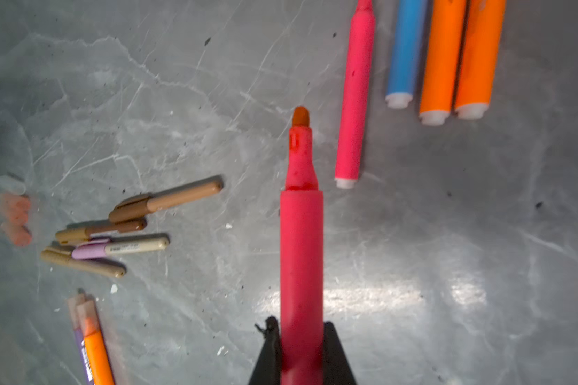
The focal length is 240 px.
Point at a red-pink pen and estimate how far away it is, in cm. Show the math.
Location: (301, 197)
Edge pixels: (280, 262), (322, 262)
Span in pixels = 322 − 280 = 42 px
Real span ≈ 1.4 cm
Distance from the camera = focal length × real span ÷ span in pixels = 240 × 1.4 ÷ 42 = 8.0 cm
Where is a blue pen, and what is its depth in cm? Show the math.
Location: (408, 33)
Edge pixels: (392, 51), (419, 55)
Span in pixels = √((419 − 392)² + (55 − 51)²) = 27 px
Real span ≈ 1.5 cm
Distance from the camera = focal length × real span ÷ span in pixels = 240 × 1.5 ÷ 27 = 13.3 cm
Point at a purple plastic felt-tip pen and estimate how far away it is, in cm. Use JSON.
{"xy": [76, 300], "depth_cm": 27.8}
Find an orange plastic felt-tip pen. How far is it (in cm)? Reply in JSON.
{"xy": [483, 29], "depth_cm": 11.8}
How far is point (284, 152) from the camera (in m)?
0.18
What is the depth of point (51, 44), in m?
0.26
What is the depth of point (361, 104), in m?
0.14
